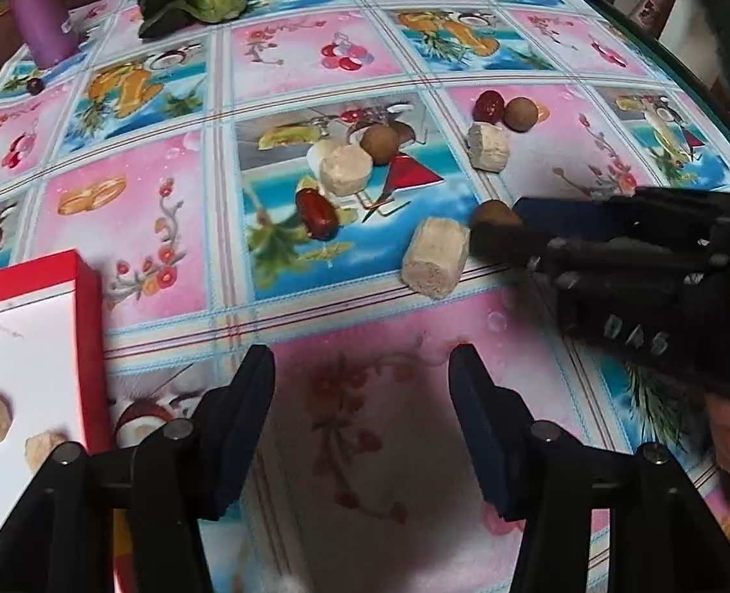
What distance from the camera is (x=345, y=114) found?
0.747 feet

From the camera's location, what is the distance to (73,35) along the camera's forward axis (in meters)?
0.281

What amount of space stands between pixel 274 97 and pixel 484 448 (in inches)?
9.56

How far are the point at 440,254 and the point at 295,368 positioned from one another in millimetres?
76

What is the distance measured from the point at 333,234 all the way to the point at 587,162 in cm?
17.6

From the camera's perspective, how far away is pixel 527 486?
69 mm

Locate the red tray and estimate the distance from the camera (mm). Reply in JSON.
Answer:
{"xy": [87, 333], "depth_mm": 143}

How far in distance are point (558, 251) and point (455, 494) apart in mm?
99

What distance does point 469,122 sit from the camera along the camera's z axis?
0.229 metres

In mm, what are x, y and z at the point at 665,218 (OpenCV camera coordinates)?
(131, -30, 134)

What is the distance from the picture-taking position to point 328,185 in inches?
7.78

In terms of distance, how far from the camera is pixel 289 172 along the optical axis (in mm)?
208

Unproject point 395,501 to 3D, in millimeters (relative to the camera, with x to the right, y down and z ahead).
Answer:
(12, 79, 138)

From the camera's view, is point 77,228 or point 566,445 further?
point 77,228

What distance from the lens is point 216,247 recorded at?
7.29 inches

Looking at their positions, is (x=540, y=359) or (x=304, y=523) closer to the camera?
(x=304, y=523)

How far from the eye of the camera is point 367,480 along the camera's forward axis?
0.141m

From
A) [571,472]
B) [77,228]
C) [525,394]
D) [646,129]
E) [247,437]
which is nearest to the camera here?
[571,472]
